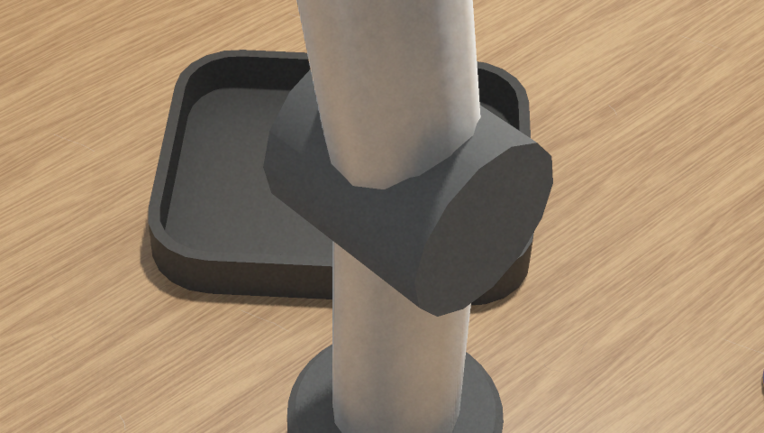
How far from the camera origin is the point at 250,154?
0.847 m

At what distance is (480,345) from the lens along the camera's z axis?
0.754m

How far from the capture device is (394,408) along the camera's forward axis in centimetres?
63.4

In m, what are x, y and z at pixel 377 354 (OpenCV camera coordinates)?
(-0.002, 0.058, 0.609)

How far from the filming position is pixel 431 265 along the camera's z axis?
535 millimetres

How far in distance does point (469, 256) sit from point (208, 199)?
29.8cm

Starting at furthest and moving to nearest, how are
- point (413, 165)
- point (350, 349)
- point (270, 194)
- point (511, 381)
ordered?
1. point (270, 194)
2. point (511, 381)
3. point (350, 349)
4. point (413, 165)

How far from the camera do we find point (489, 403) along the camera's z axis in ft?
2.245

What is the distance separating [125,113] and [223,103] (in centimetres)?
6.0

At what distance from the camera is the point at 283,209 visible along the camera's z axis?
816 mm

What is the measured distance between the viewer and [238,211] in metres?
0.814

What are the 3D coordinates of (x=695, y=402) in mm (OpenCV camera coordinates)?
(159, 95, 732)

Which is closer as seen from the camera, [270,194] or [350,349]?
[350,349]

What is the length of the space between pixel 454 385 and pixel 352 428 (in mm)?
52

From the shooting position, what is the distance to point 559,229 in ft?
2.675

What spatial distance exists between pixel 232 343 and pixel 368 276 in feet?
0.630

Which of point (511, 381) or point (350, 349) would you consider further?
point (511, 381)

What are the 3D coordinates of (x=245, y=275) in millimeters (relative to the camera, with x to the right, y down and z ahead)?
(-72, 31, 763)

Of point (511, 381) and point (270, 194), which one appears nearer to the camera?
point (511, 381)

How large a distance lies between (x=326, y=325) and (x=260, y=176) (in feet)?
0.382

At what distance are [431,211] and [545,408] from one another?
237 mm

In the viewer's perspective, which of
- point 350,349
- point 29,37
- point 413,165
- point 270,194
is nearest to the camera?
point 413,165

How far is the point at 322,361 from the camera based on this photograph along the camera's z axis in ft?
2.296
